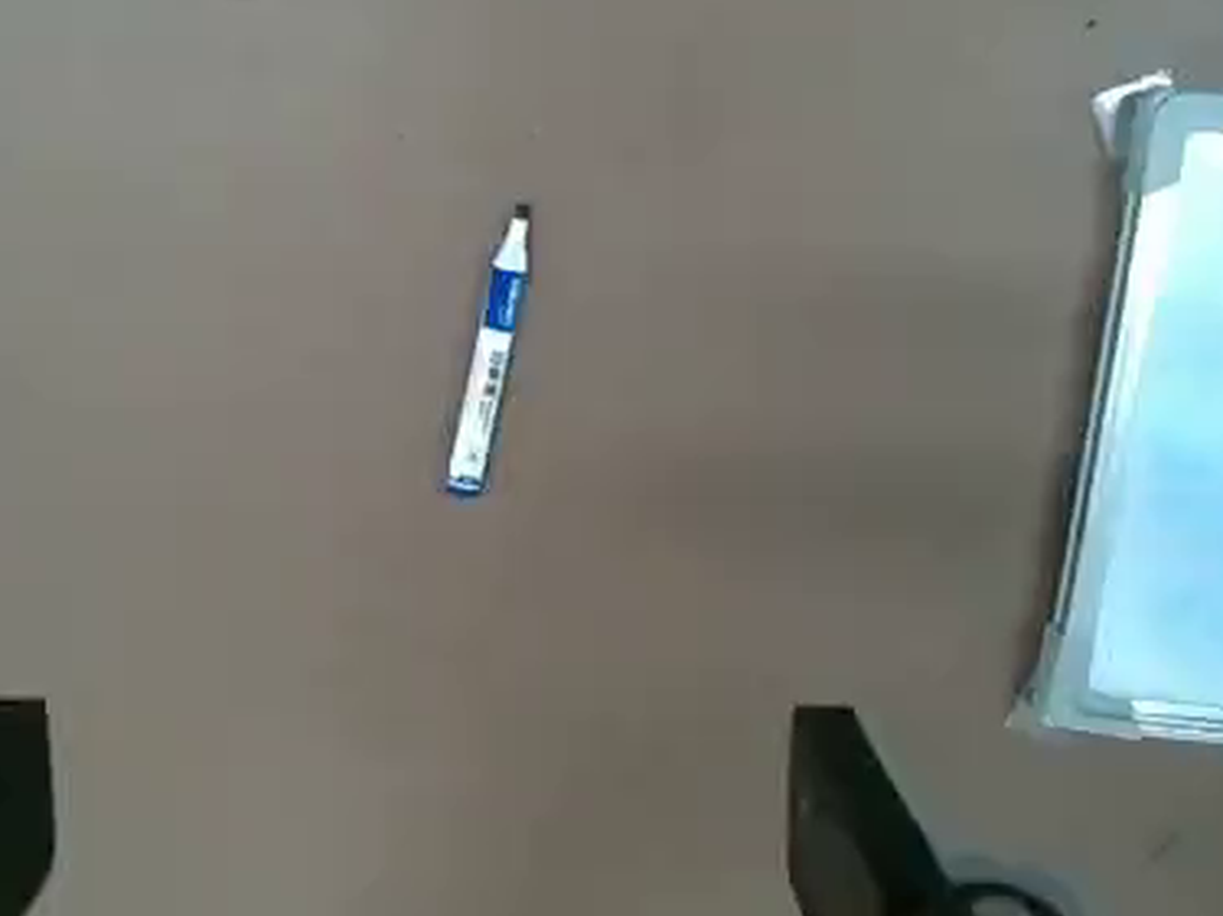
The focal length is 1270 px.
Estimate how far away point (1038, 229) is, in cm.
57.1
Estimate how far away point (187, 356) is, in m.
0.59
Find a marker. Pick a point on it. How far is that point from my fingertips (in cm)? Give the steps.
Where the fingertips would meet: at (427, 725), depth ≈ 15.6 cm
Marker: at (507, 272), depth ≈ 57.2 cm
Forward = object depth - fingertip depth = 57.2 - 15.6 = 41.6 cm
Right of the fingertips ≈ 1.4 cm
Down from the fingertips ≈ -7.0 cm
Straight-line distance = √(forward² + right² + down²) = √(41.6² + 1.4² + (-7.0)²) = 42.2 cm
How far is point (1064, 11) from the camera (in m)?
0.56
